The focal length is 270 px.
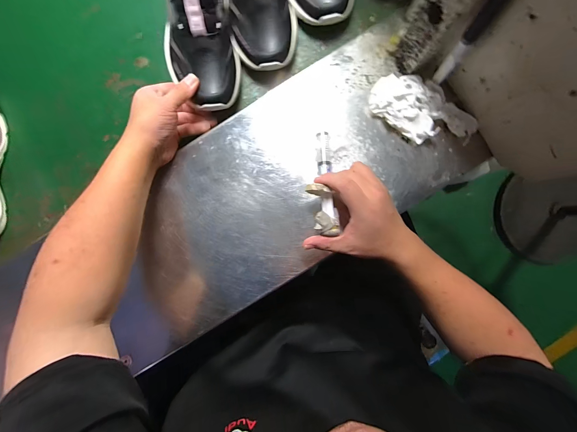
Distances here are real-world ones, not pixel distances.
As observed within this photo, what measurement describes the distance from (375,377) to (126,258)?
0.305m

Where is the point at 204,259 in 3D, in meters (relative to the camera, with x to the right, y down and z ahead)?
(-0.116, 0.060, 0.370)

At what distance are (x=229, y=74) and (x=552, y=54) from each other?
13.21 inches

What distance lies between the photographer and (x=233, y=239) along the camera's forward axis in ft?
1.220

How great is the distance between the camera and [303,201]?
368mm

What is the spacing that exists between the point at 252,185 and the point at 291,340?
22.1cm

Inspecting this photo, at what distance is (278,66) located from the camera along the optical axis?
0.367 metres

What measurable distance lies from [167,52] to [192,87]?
0.074 m

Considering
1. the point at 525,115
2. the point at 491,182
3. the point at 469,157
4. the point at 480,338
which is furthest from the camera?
the point at 491,182

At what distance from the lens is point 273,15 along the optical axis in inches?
13.66

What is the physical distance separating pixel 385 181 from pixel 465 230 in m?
0.854

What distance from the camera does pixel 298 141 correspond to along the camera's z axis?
37.0cm

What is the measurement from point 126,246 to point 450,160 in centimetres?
41.6

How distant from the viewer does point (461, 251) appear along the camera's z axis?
40.78 inches

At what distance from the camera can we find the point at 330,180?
294 mm

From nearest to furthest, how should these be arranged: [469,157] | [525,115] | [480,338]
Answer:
1. [525,115]
2. [480,338]
3. [469,157]

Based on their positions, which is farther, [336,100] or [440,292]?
[336,100]

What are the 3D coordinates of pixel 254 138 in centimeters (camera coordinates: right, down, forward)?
(-4.6, -10.7, 37.1)

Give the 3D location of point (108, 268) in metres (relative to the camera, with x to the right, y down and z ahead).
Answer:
(-0.183, 0.054, 0.272)

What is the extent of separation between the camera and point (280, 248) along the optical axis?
371 millimetres

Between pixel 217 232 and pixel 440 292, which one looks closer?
pixel 440 292

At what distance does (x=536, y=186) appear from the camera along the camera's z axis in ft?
2.951
